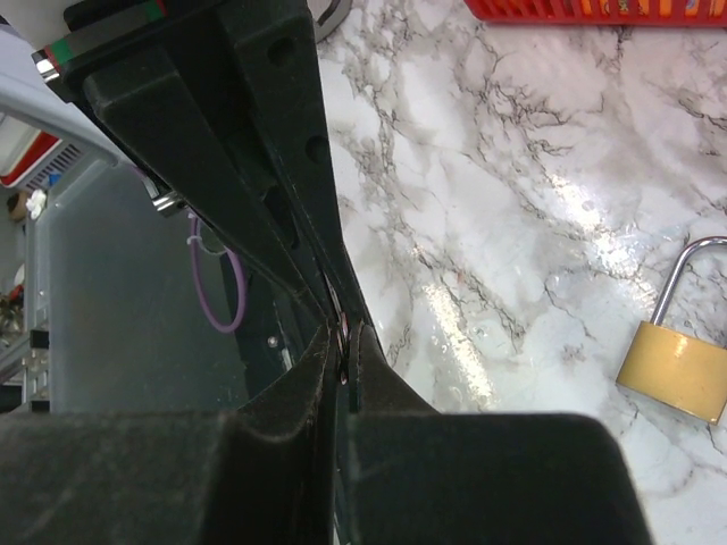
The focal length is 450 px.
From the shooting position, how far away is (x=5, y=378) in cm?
73.7

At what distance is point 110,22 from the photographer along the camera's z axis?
10.6 centimetres

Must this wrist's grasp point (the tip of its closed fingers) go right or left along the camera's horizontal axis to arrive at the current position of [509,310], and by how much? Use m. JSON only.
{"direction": "right", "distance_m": 0.118}

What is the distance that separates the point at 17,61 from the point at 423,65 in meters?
0.350

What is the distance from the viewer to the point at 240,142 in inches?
5.62

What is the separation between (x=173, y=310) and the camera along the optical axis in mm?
561

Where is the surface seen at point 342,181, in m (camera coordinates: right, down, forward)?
(-0.025, -0.099, 0.470)

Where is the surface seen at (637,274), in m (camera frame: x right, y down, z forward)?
(0.191, 0.000, 0.311)

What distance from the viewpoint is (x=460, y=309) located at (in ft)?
1.218

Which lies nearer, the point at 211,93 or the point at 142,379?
the point at 211,93

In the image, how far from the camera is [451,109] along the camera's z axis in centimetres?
42.1

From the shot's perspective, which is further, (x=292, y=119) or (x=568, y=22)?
(x=568, y=22)

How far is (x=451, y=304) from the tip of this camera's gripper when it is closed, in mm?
240

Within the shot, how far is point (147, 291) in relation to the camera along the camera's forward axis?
60.1 cm

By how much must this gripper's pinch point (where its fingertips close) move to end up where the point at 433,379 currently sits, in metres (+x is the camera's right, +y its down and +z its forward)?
(0.061, 0.067, 0.220)

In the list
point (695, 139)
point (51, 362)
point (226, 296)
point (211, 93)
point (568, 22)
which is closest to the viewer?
point (211, 93)

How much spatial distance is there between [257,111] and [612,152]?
0.310m

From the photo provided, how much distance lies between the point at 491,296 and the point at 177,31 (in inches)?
11.91

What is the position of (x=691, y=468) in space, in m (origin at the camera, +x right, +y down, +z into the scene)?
(0.200, 0.119, 0.271)

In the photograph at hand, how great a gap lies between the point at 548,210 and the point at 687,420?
0.172 meters

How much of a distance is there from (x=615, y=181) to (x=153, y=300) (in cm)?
54.4

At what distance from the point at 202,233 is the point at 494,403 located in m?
0.407

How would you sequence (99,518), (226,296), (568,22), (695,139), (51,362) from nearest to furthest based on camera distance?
(99,518) → (695,139) → (568,22) → (226,296) → (51,362)

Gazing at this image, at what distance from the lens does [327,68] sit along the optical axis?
523 mm

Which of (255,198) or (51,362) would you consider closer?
(255,198)

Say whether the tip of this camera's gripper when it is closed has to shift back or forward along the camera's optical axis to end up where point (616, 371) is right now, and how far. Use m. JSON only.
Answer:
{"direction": "forward", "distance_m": 0.155}

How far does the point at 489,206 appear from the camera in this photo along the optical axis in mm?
380
